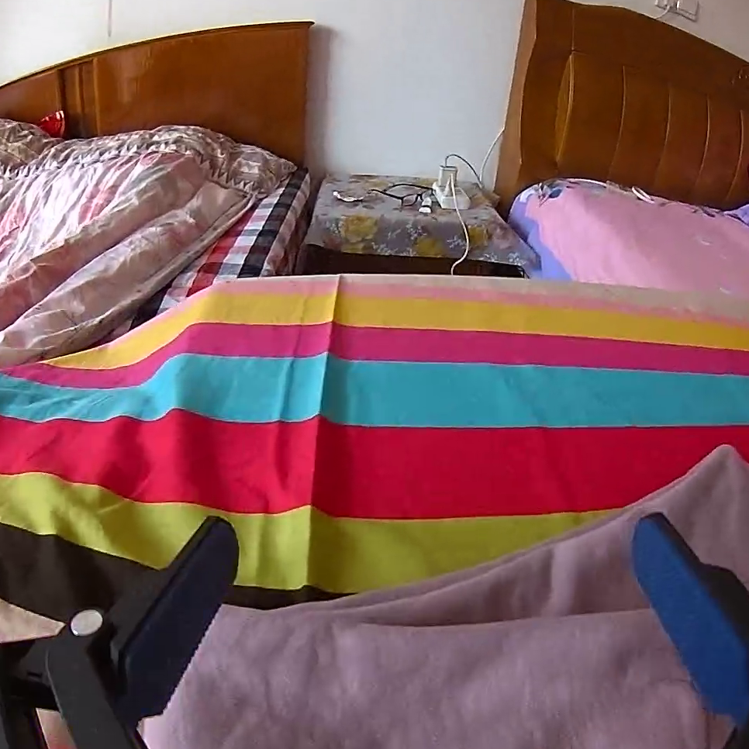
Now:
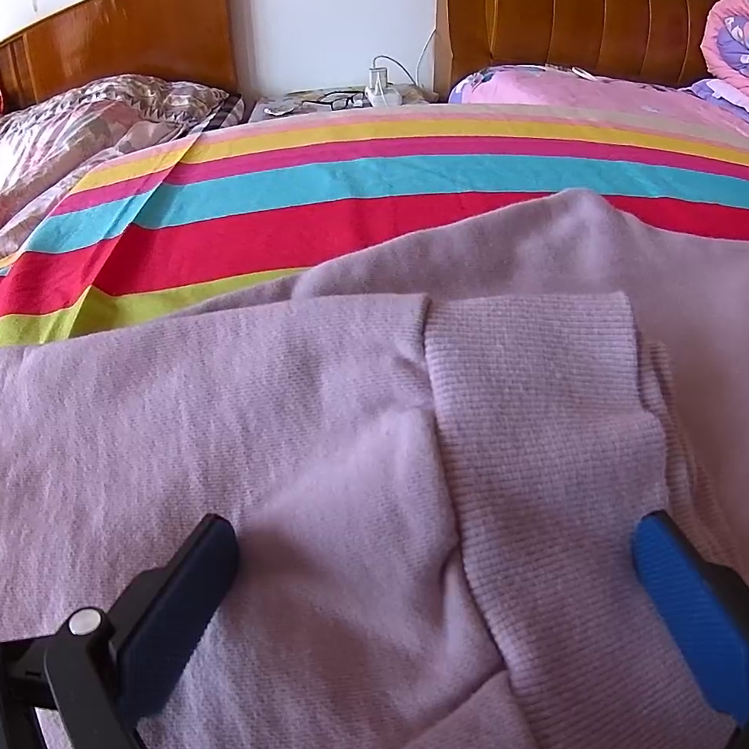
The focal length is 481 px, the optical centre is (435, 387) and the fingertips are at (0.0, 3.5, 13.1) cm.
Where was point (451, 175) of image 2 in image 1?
[609, 399]
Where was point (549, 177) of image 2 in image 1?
[678, 400]
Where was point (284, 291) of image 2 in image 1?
[545, 572]
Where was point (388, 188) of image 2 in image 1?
[563, 414]
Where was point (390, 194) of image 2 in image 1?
[568, 424]
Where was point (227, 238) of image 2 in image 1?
[435, 463]
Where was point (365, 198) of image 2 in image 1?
[549, 427]
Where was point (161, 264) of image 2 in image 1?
[370, 480]
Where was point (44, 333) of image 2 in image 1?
[250, 543]
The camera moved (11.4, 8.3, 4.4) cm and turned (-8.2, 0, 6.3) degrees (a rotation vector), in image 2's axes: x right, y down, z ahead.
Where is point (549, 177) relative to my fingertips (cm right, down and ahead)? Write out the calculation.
In image 1: (678, 400)
Lens distortion: too large to triangulate
Depth by eye ≈ 29.3 cm
Right of the camera ≈ 7.6 cm
Down from the camera ≈ -14.1 cm
From the fingertips = (right, down, depth) − fingertips = (7.6, -14.1, 29.3) − (0.0, 3.5, 13.1) = (7.6, -17.6, 16.2) cm
Would the fingertips close on that exact spot? no
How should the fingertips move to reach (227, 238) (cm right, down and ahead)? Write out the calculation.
In image 1: (435, 463)
Lens distortion: too large to triangulate
Depth by eye ≈ 23.1 cm
Right of the camera ≈ -11.1 cm
Down from the camera ≈ -8.0 cm
From the fingertips = (right, down, depth) − fingertips = (-11.1, -8.0, 23.1) − (0.0, 3.5, 13.1) = (-11.1, -11.5, 10.0) cm
Would the fingertips close on that exact spot? no
